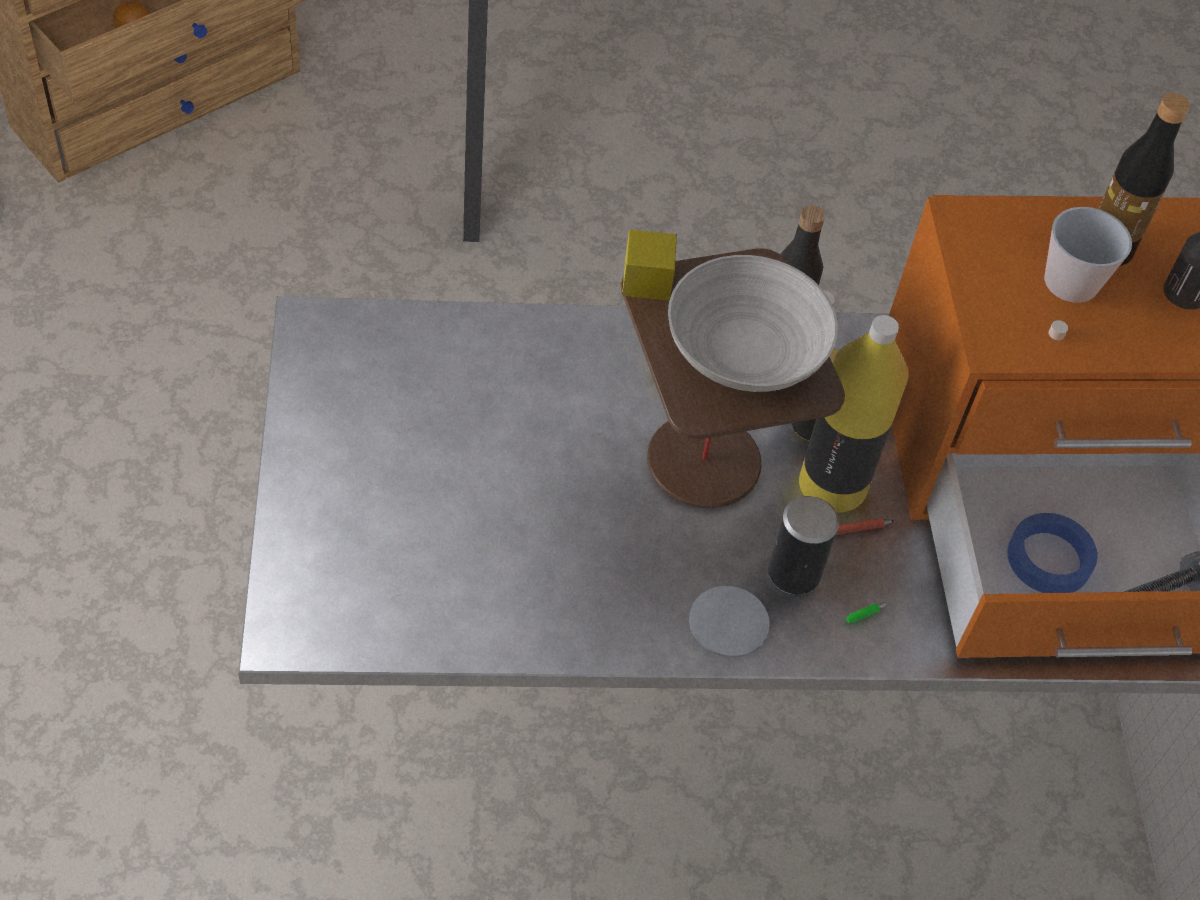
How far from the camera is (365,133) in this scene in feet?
12.322

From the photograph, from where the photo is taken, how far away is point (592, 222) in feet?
11.991

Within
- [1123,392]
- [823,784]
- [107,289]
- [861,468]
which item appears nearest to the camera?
[1123,392]

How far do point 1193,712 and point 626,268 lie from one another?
1335 millimetres

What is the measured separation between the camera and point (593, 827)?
285.6 centimetres

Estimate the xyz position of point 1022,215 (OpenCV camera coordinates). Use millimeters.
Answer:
(509, -282, 2098)

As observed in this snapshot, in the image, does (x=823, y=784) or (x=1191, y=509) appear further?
(x=823, y=784)

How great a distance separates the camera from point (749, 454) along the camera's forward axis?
2.212m

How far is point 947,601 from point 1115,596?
0.685 ft

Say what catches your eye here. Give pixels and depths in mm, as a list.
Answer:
- bowl (752, 322): 2023 mm
- plug (865, 612): 2084 mm

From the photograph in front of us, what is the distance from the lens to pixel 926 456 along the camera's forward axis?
2114mm

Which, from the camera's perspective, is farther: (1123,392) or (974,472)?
(974,472)

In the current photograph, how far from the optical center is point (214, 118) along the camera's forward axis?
3746mm

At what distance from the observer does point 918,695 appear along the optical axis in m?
3.050

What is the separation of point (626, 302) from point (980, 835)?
4.380 ft

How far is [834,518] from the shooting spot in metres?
2.025

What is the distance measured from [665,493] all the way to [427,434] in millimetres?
310

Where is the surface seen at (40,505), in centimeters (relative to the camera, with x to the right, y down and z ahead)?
(-100.7, 10.0, 313.5)
